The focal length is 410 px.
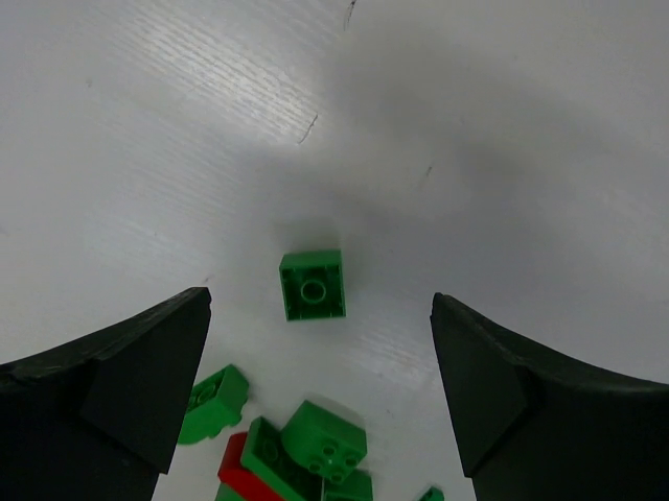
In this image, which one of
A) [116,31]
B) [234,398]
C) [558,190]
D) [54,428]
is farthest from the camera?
[234,398]

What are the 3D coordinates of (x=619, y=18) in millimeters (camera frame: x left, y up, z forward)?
(-130, 108, 186)

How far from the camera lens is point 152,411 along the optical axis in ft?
0.344

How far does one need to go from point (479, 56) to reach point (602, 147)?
3.10 inches

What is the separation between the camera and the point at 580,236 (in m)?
0.221

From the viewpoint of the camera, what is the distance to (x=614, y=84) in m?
0.195

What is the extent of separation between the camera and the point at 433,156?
0.208 metres

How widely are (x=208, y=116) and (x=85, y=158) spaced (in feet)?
0.228

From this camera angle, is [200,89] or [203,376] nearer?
[200,89]

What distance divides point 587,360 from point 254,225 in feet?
0.705

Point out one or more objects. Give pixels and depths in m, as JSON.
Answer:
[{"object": "single green lego", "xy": [312, 284], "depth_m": 0.215}]

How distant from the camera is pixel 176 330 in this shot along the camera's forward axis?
12.0cm

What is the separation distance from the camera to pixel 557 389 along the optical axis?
0.066 m

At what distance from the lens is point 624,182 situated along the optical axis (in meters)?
0.211

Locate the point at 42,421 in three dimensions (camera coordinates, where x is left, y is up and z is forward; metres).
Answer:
(0.047, -0.027, 0.066)

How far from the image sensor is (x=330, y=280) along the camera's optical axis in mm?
212

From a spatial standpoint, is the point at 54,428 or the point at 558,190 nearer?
the point at 54,428

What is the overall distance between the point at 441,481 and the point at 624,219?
20.5 cm
